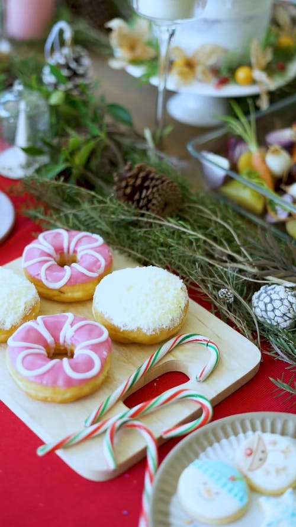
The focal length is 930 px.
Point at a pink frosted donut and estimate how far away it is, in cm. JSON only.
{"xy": [47, 361], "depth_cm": 74.7}
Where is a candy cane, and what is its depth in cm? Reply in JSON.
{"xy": [137, 412], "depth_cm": 74.2}
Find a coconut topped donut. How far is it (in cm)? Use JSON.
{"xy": [140, 304], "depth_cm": 79.6}
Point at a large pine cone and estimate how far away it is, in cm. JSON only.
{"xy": [148, 189], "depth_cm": 93.6}
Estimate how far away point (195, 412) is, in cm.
75.7
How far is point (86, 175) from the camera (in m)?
1.027
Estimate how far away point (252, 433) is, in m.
0.728
